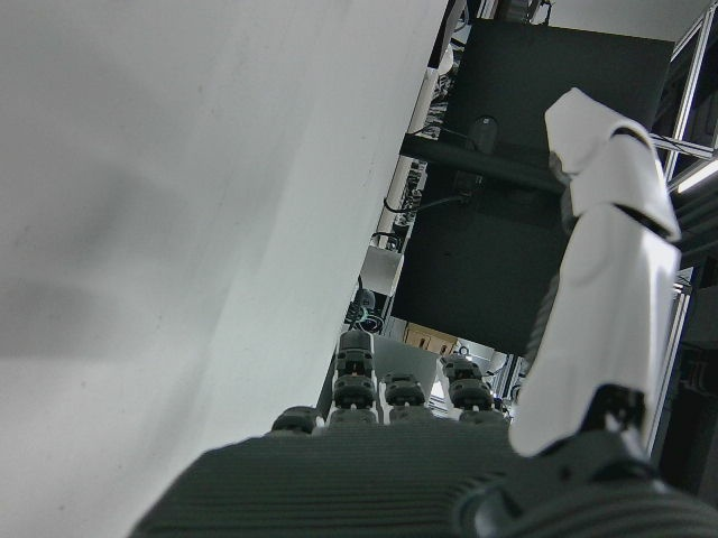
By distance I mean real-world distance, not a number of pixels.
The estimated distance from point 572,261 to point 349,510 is 57 millimeters.
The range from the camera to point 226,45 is 208 millimeters.
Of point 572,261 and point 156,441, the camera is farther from point 156,441.
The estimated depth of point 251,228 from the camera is 284 millimeters.
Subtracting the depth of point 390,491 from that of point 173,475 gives 200 millimeters.
